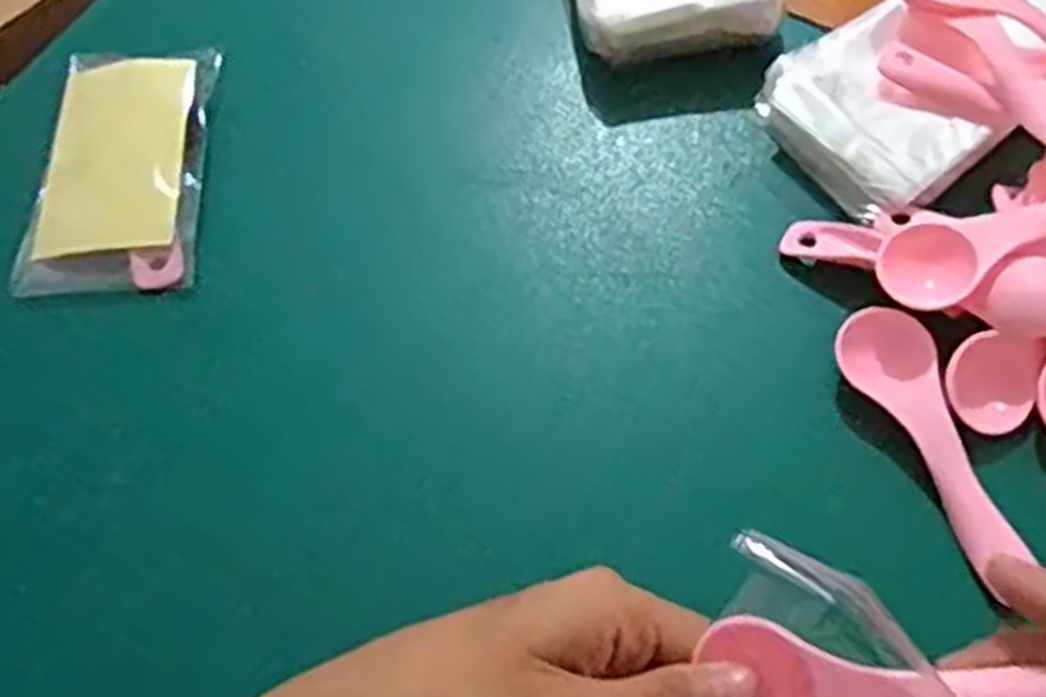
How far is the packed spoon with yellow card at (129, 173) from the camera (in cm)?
44.6
